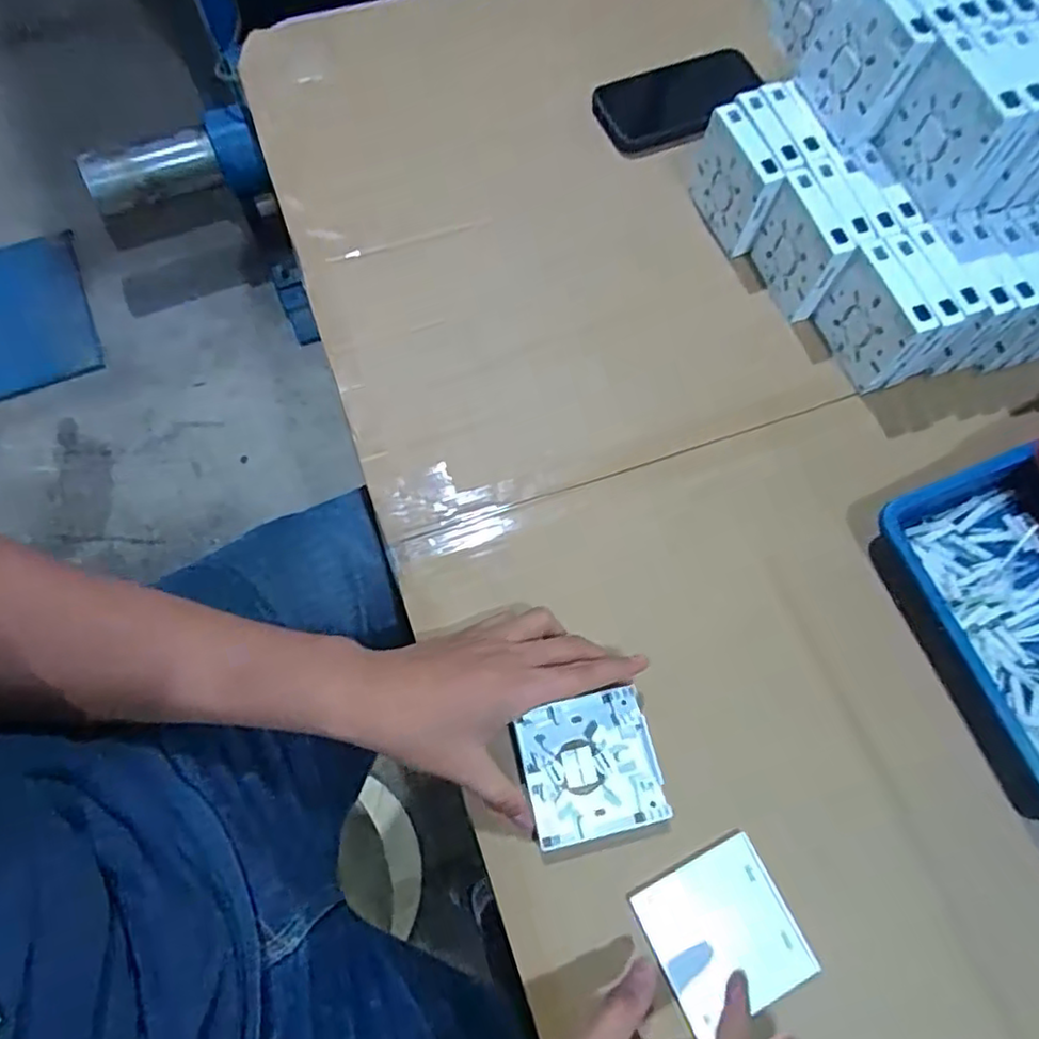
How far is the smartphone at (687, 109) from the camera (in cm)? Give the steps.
Edge pixels: (600, 127), (761, 79)
Physical span parallel to the image plane ≈ 16.2 cm
Span in pixels = √((761 − 600)² + (127 − 79)²) = 168 px
Focal length ≈ 690 px
Distance = focal length × physical span ÷ span in pixels = 690 × 16.2 ÷ 168 = 66.5 cm
